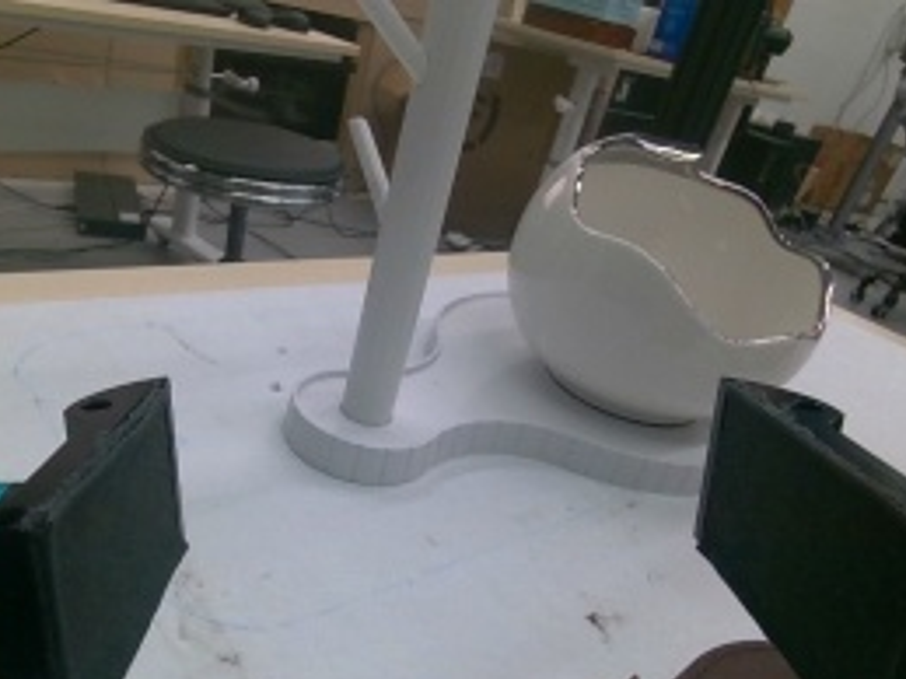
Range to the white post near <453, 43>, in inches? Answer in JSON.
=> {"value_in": 8.8}
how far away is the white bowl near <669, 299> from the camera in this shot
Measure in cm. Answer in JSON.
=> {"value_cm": 27.9}
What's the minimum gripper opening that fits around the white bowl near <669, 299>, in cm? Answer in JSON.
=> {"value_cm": 12.3}
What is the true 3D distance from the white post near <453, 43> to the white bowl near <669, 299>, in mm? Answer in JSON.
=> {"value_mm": 122}
